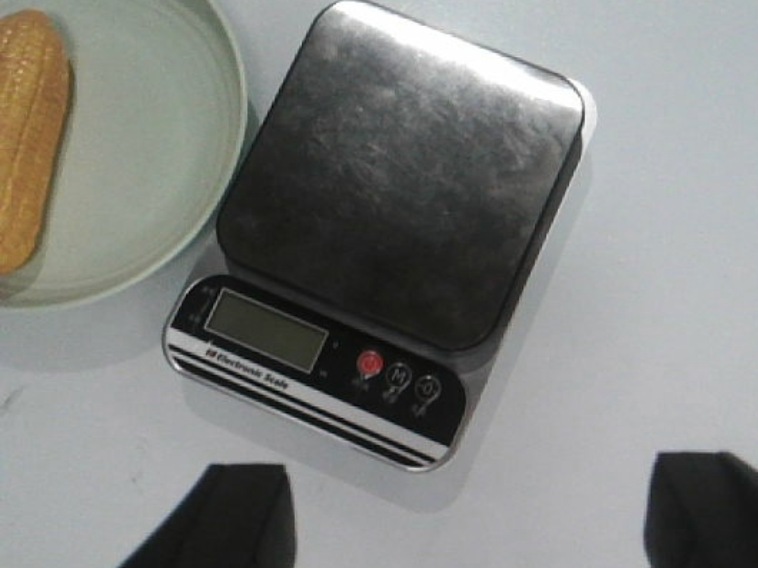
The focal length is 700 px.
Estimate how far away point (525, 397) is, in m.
0.341
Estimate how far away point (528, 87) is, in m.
0.328
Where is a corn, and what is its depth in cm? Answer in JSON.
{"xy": [33, 59], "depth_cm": 33.6}
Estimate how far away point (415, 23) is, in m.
0.335
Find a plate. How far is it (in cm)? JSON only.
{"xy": [150, 148], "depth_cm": 36.1}
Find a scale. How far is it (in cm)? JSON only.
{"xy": [395, 195], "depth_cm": 32.0}
